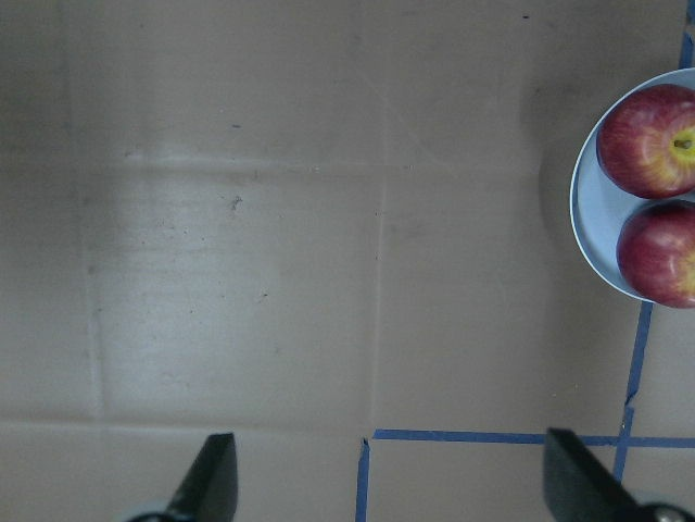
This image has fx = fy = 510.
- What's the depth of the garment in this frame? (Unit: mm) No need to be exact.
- I can't tell, because I don't see any garment.
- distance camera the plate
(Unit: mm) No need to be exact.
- About 409 millimetres.
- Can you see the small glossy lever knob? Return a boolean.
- False
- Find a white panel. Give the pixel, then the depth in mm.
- I can't see the white panel here.
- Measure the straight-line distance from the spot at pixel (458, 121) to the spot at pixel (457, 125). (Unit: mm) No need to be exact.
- About 3 millimetres.
